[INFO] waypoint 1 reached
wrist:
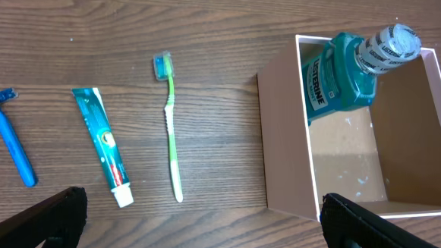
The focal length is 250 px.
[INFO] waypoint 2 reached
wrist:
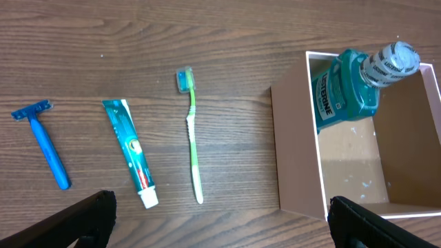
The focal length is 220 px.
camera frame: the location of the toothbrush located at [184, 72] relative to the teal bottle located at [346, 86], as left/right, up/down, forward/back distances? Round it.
18 centimetres left; 3 centimetres up; 9 centimetres forward.
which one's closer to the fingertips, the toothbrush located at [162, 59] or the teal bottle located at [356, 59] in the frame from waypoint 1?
The teal bottle.
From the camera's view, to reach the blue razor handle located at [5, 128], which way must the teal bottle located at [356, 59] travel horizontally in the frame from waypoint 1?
Left.
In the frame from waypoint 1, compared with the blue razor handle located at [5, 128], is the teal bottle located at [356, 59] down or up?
Up.
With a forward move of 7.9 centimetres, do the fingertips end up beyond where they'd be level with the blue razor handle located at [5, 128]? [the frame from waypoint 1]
No.
